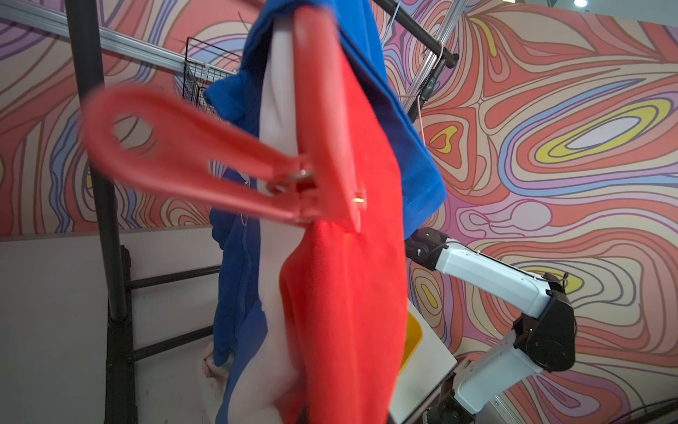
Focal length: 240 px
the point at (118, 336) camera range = 45 centimetres.
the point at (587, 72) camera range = 60 centimetres.
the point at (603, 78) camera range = 58 centimetres.
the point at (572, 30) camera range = 62 centimetres.
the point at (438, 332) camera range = 91 centimetres.
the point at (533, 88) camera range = 69 centimetres.
